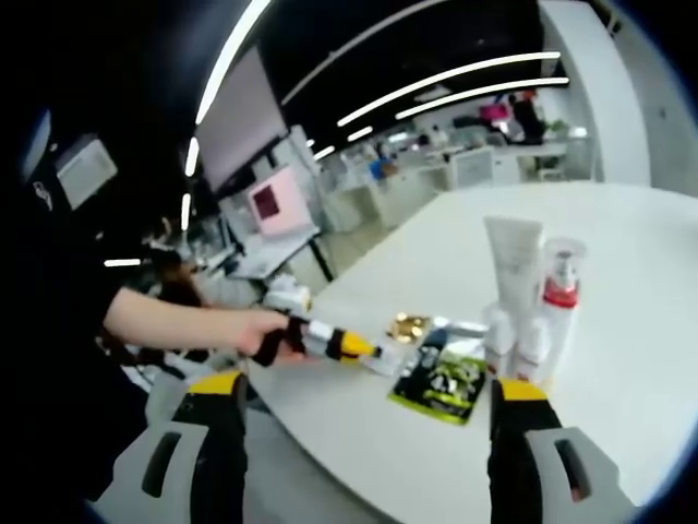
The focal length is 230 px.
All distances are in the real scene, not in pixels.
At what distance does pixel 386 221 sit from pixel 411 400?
293.5 cm

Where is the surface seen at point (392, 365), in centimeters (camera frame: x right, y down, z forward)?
(4.4, 13.6, 32.6)

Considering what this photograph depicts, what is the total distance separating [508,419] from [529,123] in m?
4.592

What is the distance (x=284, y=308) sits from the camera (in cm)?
33.5

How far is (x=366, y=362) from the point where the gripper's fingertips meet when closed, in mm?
232

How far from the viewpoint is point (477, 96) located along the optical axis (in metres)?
3.263

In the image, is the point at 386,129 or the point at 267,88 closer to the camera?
the point at 267,88

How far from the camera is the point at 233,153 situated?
62.5 cm

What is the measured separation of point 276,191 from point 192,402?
2.568 ft

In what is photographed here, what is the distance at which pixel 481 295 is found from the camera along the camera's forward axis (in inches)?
14.69

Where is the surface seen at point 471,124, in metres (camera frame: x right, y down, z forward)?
(2.272, -3.113, 3.701)

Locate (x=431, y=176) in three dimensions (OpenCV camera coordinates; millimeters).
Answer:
(778, -1110, 2380)

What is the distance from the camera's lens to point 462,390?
0.780 ft

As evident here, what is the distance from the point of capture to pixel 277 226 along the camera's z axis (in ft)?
2.681

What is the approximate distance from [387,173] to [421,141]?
243.5 cm

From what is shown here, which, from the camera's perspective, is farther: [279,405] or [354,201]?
[354,201]

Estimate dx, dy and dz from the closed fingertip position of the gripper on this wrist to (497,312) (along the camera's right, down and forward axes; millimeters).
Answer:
(106, -22, 47)

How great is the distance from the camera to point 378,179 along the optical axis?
2826 mm

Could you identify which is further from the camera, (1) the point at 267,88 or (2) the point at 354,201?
(2) the point at 354,201

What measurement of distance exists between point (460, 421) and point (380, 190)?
2904mm

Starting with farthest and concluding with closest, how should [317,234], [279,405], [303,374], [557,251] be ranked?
[317,234] → [303,374] → [279,405] → [557,251]

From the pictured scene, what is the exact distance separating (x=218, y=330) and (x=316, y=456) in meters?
0.218

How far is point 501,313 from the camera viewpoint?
0.172 m

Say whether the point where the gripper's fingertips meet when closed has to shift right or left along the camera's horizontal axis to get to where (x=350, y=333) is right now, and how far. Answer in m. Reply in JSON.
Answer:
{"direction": "left", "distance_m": 0.029}

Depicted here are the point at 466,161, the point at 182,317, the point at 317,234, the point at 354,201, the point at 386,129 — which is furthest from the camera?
the point at 386,129

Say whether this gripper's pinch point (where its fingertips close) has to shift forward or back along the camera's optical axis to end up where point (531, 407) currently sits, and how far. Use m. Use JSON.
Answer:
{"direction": "back", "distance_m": 0.068}

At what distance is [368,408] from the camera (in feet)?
0.890
